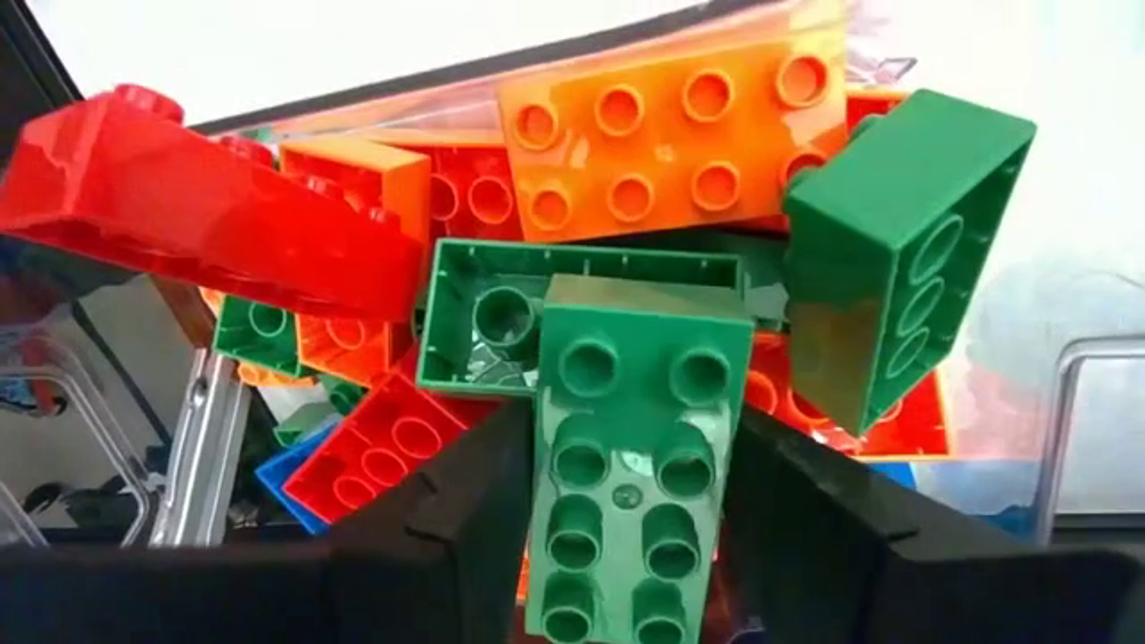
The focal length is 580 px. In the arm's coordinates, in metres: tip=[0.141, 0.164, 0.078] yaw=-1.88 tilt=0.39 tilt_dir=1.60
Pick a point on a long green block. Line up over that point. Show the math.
Long green block: pixel (630, 455)
Where the gripper would land: (628, 423)
Error right in the picture ≈ 0.004 m
Error up in the picture ≈ 0.006 m, ignoring height (the point only appears below the landing spot because of the viewpoint)
Picture right, in the arm's axes = (cos(yaw), sin(yaw)) = (cos(-1.88), sin(-1.88)) = (-0.304, -0.953)
Picture up, in the arm's axes = (-sin(yaw), cos(yaw)) = (0.953, -0.304)
Move = error right × picture right + error up × picture up = 0.004 × (-0.304, -0.953) + 0.006 × (0.953, -0.304) = (0.005, -0.006) m
Goal = tip + move = (0.141, 0.164) + (0.005, -0.006) = (0.146, 0.158) m
Length of the move = √(0.005² + (-0.006)²) = 0.008 m
Lined up before the move (within 0.02 m)? 0.008 < 0.02, so yes
